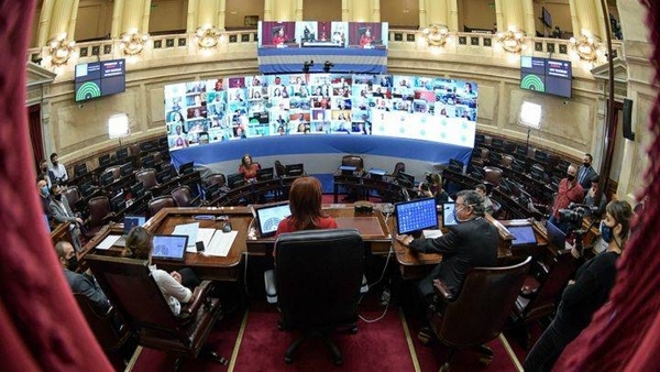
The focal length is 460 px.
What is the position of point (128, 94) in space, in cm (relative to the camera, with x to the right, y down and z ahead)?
(-558, -254, 1278)

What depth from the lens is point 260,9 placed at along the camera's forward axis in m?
19.4

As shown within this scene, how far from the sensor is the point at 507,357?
3.47 metres

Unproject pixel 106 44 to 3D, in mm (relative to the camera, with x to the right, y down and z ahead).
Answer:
(-5880, -3713, 12141)

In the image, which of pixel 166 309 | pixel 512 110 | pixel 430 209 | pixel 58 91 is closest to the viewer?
pixel 166 309

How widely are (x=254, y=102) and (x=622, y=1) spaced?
10844mm

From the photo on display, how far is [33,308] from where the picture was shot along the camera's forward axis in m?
0.25

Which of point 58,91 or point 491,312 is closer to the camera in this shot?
point 491,312

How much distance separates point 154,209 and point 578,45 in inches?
383

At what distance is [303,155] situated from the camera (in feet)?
36.8

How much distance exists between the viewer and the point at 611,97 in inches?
40.2

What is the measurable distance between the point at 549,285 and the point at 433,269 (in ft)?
2.77

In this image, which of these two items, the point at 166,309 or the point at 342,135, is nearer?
the point at 166,309

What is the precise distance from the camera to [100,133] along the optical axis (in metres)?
11.8

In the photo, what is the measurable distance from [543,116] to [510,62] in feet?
5.80

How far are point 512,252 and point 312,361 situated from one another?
1980 mm

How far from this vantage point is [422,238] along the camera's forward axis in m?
3.92

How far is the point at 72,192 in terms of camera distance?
24.5 feet

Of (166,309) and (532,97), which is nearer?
(166,309)

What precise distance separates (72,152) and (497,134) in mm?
11068

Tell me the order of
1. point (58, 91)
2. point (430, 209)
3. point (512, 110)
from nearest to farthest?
point (430, 209)
point (58, 91)
point (512, 110)

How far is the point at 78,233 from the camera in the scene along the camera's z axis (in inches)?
246

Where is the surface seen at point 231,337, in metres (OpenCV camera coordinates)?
(-0.78, 1.20, 3.68)
